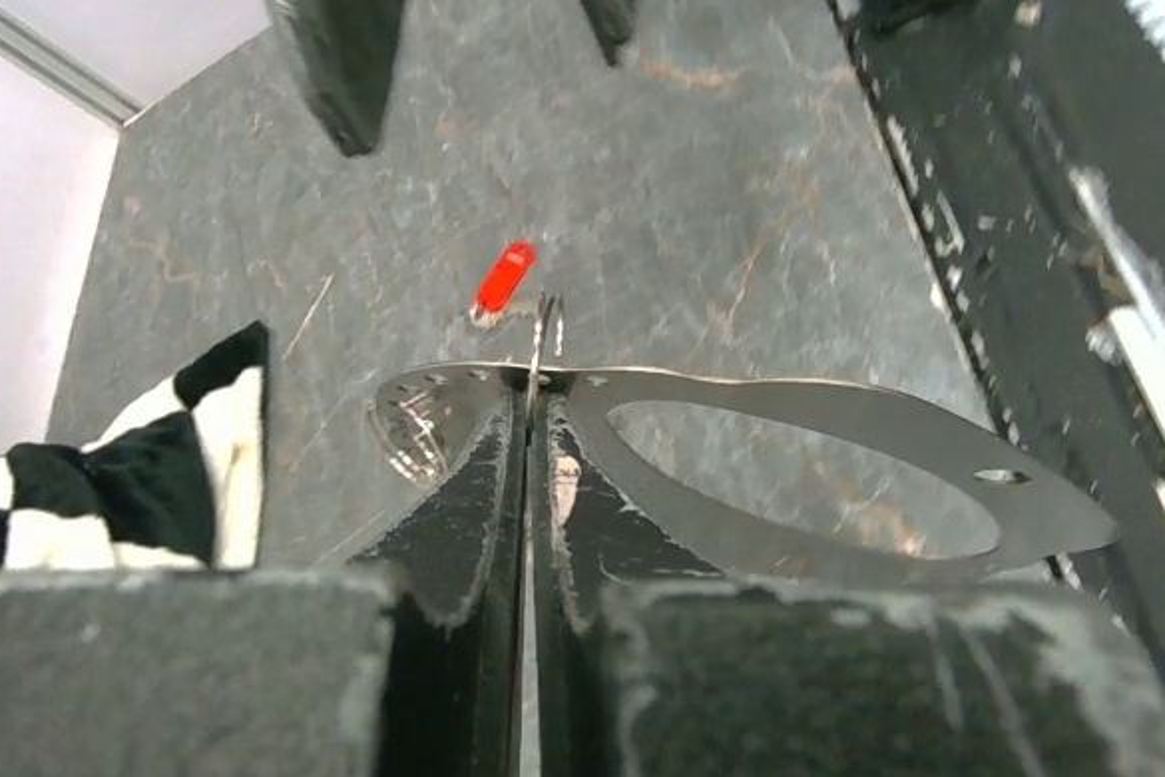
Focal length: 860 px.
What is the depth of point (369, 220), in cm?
61.9
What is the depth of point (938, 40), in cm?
42.9
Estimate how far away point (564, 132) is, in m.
0.548
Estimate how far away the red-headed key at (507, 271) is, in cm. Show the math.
True size ~ 5.7 cm
Opposite edges: (478, 323), (524, 242)
Size in pixels = sqrt((524 - 478)**2 + (323 - 242)**2) = 93 px
Distance from the camera = focal length * true size / size in pixels = 860 * 5.7 / 93 = 52.7 cm
